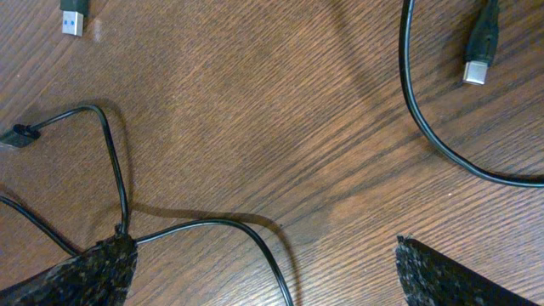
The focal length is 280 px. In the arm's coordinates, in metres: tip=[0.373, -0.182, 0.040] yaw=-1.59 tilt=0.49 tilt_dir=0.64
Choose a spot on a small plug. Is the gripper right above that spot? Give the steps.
Small plug: at (478, 53)
Where the gripper would land: (298, 215)
Gap right in the image ≈ 0.071 m
Gap up in the image ≈ 0.072 m
Image right, in the arm's axes = (cos(yaw), sin(yaw)) = (cos(-1.59), sin(-1.59)) = (-0.019, -1.000)
Image up, in the arm's axes = (-sin(yaw), cos(yaw)) = (1.000, -0.019)
Move = gap right × image right + gap up × image up = 0.071 × (-0.019, -1.000) + 0.072 × (1.000, -0.019) = (0.071, -0.072) m
Target = tip + move = (0.373, -0.182) + (0.071, -0.072) = (0.444, -0.254) m
Length of the move = √(0.071² + (-0.072)²) = 0.101 m
Lined up (within 0.02 m)? 0.101 ≥ 0.02, so no
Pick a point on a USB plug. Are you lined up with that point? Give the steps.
USB plug: at (72, 25)
Where the gripper would land: (298, 215)
Gap right in the image ≈ -0.134 m
Gap up in the image ≈ 0.102 m
Image right, in the arm's axes = (cos(yaw), sin(yaw)) = (cos(-1.59), sin(-1.59)) = (-0.019, -1.000)
Image up, in the arm's axes = (-sin(yaw), cos(yaw)) = (1.000, -0.019)
Move = gap right × image right + gap up × image up = -0.134 × (-0.019, -1.000) + 0.102 × (1.000, -0.019) = (0.105, 0.132) m
Target = tip + move = (0.373, -0.182) + (0.105, 0.132) = (0.478, -0.050) m
Length of the move = √(0.105² + 0.132²) = 0.169 m
Lined up (within 0.02 m)? 0.169 ≥ 0.02, so no
